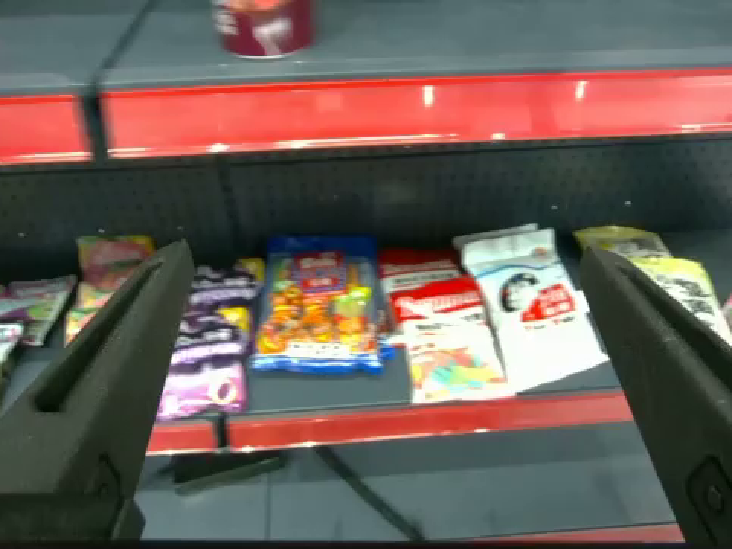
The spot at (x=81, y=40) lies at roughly 361 mm from the camera.
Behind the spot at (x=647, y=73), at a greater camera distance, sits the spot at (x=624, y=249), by 456 mm.
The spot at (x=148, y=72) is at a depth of 312 mm.
